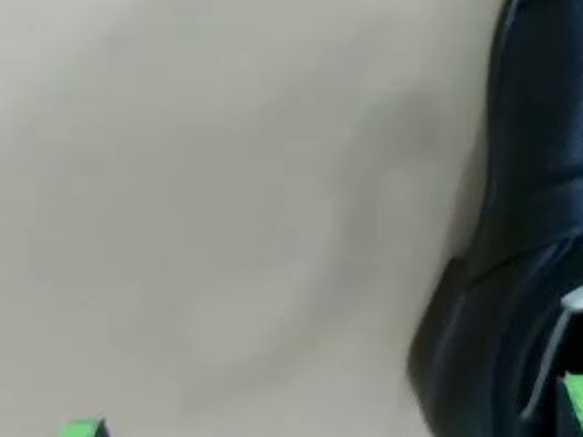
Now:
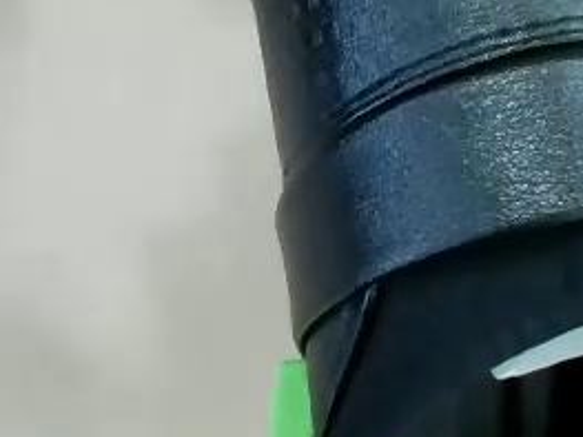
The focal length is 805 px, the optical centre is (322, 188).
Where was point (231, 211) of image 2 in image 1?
[279, 45]
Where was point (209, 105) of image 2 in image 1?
out of view
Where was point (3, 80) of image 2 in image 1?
out of view
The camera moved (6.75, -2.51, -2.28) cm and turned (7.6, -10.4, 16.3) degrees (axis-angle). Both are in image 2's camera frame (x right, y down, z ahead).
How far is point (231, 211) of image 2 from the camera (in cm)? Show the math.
Same point in image 1: (279, 45)
Lens distortion: small
Without the rotation = (279, 45) rotated by (-7.6, 10.4, -16.3) degrees = (400, 149)
Shift in x = 400 − 231 = 169 px
Pixels from centre = 400 − 322 = 78 px
Depth = (focal length × move right − pixels from centre × move ahead) / shift = (805 × 6.75 − 78 × (-2.28)) / 169 = (5433.75 − (-177.84)) / 169 = 5611.59 / 169 = 33.2 cm
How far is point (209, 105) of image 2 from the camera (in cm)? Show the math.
Same point in image 1: out of view, so can't triangulate
Depth ≈ 32.4 cm
